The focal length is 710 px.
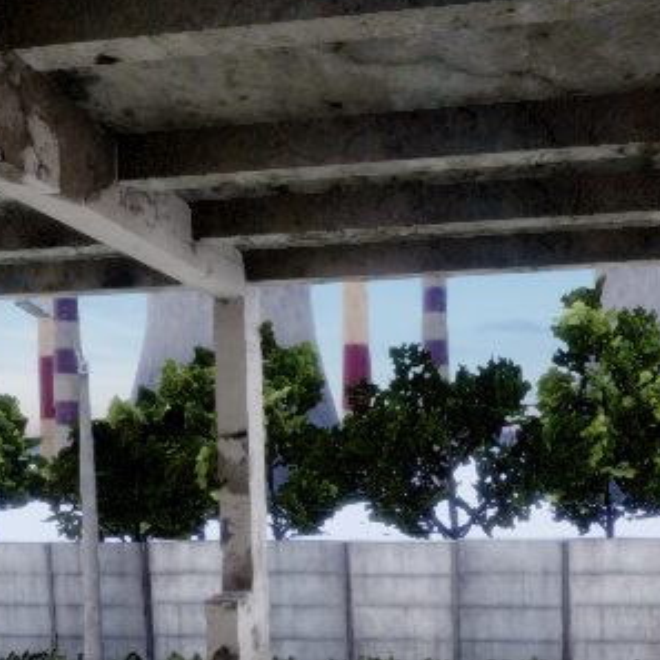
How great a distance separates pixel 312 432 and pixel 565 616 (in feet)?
35.3

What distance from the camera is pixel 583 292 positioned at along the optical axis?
885 inches

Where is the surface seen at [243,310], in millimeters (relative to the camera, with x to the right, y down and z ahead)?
(-747, -113, 6888)

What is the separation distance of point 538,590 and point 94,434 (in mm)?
14643

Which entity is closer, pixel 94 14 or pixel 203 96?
pixel 94 14

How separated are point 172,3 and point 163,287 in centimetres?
382

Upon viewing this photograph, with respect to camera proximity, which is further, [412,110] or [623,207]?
[623,207]

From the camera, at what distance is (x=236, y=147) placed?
4.85 meters

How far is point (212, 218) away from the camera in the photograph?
5934 mm

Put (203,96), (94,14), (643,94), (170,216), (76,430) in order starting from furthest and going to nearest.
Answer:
(76,430) → (170,216) → (203,96) → (643,94) → (94,14)

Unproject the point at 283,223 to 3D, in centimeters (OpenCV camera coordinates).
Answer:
(-31, -74, 577)

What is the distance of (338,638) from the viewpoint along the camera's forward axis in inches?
750

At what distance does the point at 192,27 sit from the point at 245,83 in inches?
35.2

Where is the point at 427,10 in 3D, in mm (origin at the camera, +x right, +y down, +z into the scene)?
(444, -1291, 3307)

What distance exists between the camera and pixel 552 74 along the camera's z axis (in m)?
4.16

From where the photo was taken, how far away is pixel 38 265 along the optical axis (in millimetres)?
7505

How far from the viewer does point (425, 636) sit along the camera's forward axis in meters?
18.3

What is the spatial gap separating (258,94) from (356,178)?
1.15 meters

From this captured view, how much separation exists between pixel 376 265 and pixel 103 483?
19.1 metres

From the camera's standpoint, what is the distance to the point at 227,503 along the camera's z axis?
21.7 ft

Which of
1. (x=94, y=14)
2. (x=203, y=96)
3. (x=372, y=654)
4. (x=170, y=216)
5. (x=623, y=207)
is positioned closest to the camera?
(x=94, y=14)

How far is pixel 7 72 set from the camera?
396cm

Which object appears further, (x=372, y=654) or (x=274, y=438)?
(x=274, y=438)
